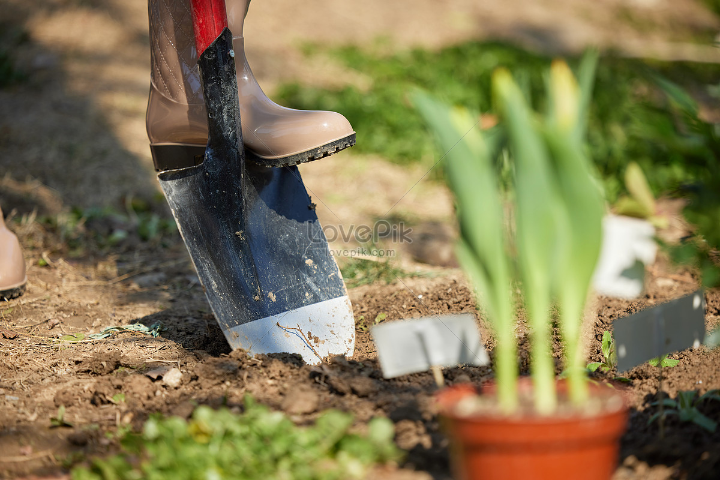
Camera-to-spot at pixel (542,374) range in inches? Just the number.
27.8
How much farther off is the spot at pixel (264,343) than the gray plant tag near (428,344) in inches? Just the number.
9.9
Q: distance between the gray plant tag near (428,344) and the boot sole near (197,153) in inches? Just the number.
20.6
the depth at the metal plant marker near (660,335) in inches? Just the number.
32.5
Hey, which is nearer the camera, the spot at pixel (569,102) or the spot at pixel (194,102)?
spot at pixel (569,102)
The boot sole near (197,153) — depth in inches? Just the number.
45.6
